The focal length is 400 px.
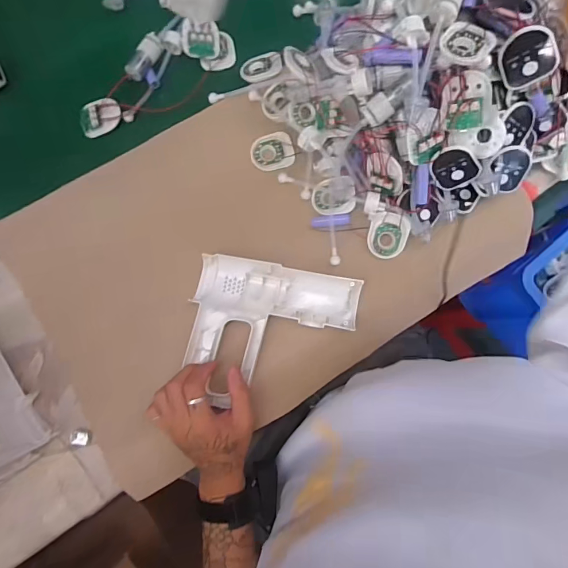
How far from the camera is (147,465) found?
1.718 ft

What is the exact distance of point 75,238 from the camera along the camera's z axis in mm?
472

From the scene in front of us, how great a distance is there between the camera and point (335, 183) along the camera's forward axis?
1.607 ft

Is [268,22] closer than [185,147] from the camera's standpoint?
No

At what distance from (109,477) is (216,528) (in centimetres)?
15.1

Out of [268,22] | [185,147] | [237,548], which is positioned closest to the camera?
[237,548]

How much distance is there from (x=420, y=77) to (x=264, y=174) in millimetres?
240

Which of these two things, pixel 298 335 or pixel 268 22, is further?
pixel 268 22

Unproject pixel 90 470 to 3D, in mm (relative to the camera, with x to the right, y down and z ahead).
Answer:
(-242, 233, 500)

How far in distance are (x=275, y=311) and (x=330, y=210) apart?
0.491 ft

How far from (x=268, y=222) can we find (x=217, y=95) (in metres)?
0.19

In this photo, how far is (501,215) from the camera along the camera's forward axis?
0.53 meters

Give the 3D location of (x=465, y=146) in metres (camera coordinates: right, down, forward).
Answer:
(0.202, -0.154, 0.448)

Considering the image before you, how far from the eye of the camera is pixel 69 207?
45.4 centimetres

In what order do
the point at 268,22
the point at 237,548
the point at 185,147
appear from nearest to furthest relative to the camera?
the point at 237,548, the point at 185,147, the point at 268,22

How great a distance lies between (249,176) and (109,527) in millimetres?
652

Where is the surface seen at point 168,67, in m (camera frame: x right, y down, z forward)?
(-0.166, -0.312, 0.577)

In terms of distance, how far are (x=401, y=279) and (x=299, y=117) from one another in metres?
0.24

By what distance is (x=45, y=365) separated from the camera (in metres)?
0.52

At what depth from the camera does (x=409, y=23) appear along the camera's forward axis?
0.40 m

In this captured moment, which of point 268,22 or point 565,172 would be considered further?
point 268,22

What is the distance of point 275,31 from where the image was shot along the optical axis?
1.961 ft

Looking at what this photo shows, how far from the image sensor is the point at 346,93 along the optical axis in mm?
451
